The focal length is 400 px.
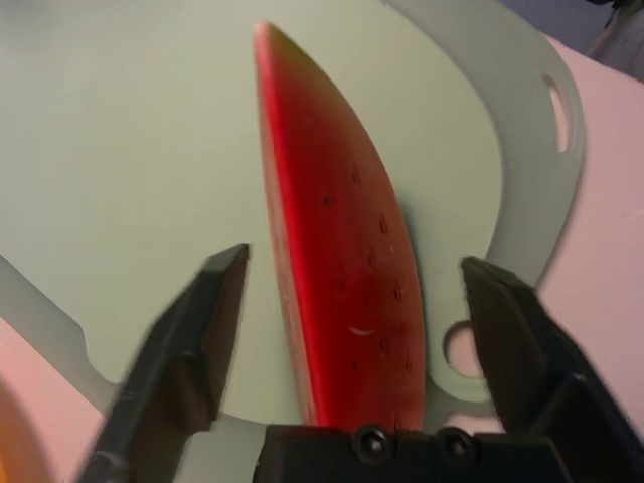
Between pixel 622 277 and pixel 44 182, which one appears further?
pixel 44 182

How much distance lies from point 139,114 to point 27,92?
7.2 centimetres

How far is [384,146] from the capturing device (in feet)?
0.512

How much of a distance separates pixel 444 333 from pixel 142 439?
0.335 ft

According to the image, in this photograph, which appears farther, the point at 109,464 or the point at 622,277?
the point at 622,277

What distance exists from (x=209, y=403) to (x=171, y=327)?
0.78 inches

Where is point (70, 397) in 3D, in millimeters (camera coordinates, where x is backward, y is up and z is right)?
(-181, -70, -115)

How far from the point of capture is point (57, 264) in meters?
0.190

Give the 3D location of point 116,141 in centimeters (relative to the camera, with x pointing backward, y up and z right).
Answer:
(-18.9, 4.9, -9.8)

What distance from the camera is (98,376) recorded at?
180 mm

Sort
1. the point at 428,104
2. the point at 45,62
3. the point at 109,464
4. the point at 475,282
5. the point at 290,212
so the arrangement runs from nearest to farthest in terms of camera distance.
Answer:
the point at 109,464, the point at 290,212, the point at 475,282, the point at 428,104, the point at 45,62

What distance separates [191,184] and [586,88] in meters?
0.158

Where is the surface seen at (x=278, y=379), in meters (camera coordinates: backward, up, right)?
(-0.161, -0.055, -0.018)

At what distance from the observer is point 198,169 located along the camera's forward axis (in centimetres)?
17.7

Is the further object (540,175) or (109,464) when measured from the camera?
(540,175)

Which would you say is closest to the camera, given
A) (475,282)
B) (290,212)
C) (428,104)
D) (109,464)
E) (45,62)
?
(109,464)

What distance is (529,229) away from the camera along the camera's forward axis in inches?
5.38

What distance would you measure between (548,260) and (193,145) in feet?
0.491

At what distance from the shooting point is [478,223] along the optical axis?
14.4cm

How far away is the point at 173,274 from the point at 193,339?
0.332 ft

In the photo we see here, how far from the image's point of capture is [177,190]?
0.585 ft

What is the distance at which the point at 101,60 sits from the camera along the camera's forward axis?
19.7 cm

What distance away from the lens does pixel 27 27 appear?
0.211 metres
